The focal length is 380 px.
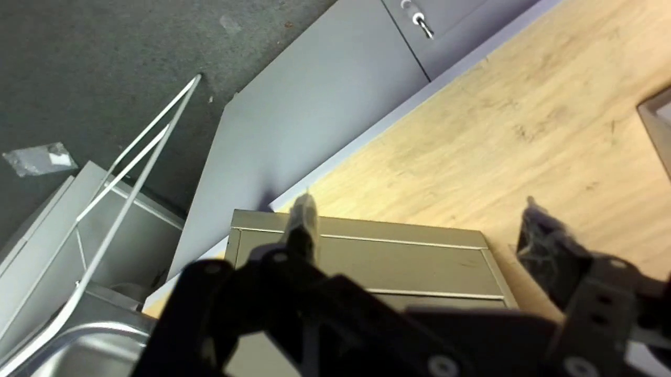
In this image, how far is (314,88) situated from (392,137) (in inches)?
14.74

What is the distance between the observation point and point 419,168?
533 millimetres

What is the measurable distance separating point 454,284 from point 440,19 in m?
0.40

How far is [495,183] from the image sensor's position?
56.3 cm

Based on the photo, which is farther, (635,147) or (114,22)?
(114,22)

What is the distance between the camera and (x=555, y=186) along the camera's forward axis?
0.57m

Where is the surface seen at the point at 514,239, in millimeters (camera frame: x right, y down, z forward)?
(296, 87, 647)

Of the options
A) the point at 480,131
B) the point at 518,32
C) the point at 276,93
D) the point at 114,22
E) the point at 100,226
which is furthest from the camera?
the point at 100,226

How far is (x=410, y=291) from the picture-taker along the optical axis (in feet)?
1.64

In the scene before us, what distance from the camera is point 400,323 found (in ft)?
0.27

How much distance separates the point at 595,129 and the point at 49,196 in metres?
1.97

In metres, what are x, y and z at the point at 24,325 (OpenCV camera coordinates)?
(-0.992, 0.438, 1.216)

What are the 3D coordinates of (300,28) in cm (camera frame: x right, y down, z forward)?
(-12.7, -53.3, 128.6)

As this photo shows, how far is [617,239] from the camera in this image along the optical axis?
65.5 cm

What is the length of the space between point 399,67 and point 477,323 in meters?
0.54

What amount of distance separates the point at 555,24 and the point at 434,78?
0.14 m

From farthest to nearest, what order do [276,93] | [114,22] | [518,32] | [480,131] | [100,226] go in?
[100,226] > [114,22] > [276,93] > [480,131] > [518,32]

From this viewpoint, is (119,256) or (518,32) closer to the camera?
(518,32)

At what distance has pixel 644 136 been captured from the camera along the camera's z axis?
51.2cm

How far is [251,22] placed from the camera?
127.0cm

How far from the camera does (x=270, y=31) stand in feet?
4.23

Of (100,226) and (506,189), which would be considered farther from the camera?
(100,226)

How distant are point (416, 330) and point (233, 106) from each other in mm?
1382
